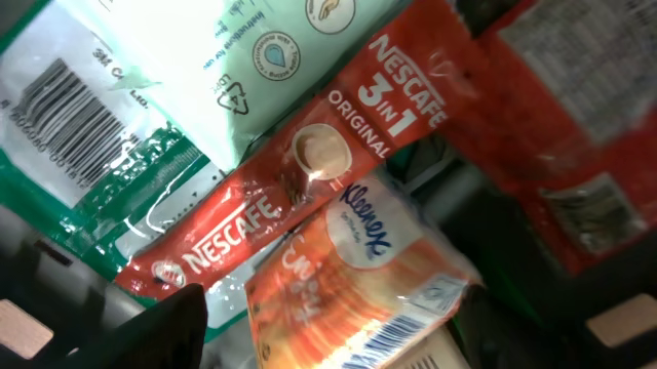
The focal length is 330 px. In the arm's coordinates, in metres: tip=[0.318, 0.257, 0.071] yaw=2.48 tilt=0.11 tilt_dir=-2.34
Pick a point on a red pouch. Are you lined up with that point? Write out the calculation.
Red pouch: at (402, 87)
Spot straight below the gripper: (327, 301)
Gap right in the picture: about 0.021 m
Gap up in the picture: about 0.058 m
Picture right, in the arm's axes = (cos(yaw), sin(yaw)) = (cos(2.48), sin(2.48)) = (-0.789, 0.614)
Picture up, in the arm's axes = (-sin(yaw), cos(yaw)) = (-0.614, -0.789)
Move = gap right * picture right + gap up * picture up = 0.021 * (-0.789, 0.614) + 0.058 * (-0.614, -0.789) = (-0.052, -0.033) m
New position = tip + move = (0.318, 0.257) + (-0.052, -0.033) = (0.266, 0.224) m
Distance to move = sqrt((-0.052)^2 + (-0.033)^2) = 0.062 m
Lined up (within 0.02 m)? 0.062 >= 0.02, so no
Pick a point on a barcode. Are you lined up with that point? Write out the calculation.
Barcode: at (74, 129)
Spot straight below the gripper: (327, 301)
Gap right in the picture: about -0.090 m
Gap up in the picture: about 0.042 m
Picture right, in the arm's axes = (cos(yaw), sin(yaw)) = (cos(2.48), sin(2.48)) = (-0.789, 0.614)
Picture up, in the arm's axes = (-sin(yaw), cos(yaw)) = (-0.614, -0.789)
Move = gap right * picture right + gap up * picture up = -0.090 * (-0.789, 0.614) + 0.042 * (-0.614, -0.789) = (0.045, -0.088) m
New position = tip + move = (0.318, 0.257) + (0.045, -0.088) = (0.363, 0.169) m
Distance to move = sqrt(0.045^2 + (-0.088)^2) = 0.099 m
Lined up (within 0.02 m)? 0.099 >= 0.02, so no
